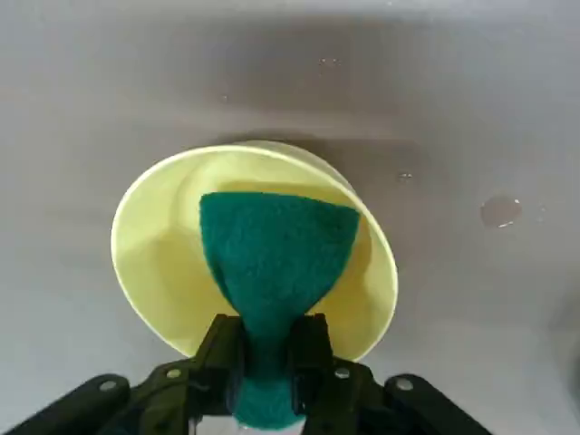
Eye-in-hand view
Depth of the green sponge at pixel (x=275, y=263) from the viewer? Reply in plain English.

Along the camera's viewing axis, the green sponge at pixel (x=275, y=263) is 126 millimetres out.

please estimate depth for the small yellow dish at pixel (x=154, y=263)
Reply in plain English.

Judging by eye, the small yellow dish at pixel (x=154, y=263) is 166 millimetres from the camera.

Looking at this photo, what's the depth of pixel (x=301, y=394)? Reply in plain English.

The range from the camera to pixel (x=301, y=394) is 107 millimetres.

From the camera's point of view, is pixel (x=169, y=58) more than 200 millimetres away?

no

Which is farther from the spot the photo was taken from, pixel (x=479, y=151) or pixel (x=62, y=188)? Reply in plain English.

Between pixel (x=479, y=151) and pixel (x=62, y=188), the greater distance from the camera belongs to pixel (x=62, y=188).

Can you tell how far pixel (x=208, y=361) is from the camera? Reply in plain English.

Pixel (x=208, y=361) appears at a camera distance of 107 millimetres.

